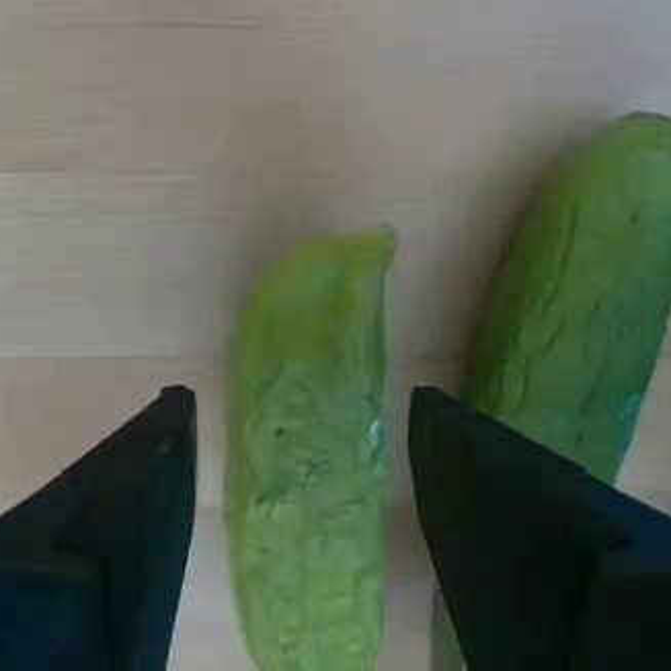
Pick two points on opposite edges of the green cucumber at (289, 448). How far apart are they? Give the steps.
Actual span ≈ 3.2 cm
Endpoints: (229, 447), (383, 452)
Span in the image = √((383 − 229)² + (452 − 447)²) = 154 px
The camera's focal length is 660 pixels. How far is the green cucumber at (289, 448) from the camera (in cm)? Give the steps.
Distance = focal length × actual span ÷ span in the image = 660 × 3.2 ÷ 154 = 13.7 cm
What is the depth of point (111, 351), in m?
0.16
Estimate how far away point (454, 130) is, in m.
0.15
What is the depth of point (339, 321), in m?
0.12
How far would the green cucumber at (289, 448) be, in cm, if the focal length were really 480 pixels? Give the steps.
Distance = focal length × actual span ÷ span in the image = 480 × 3.2 ÷ 154 = 10.0 cm
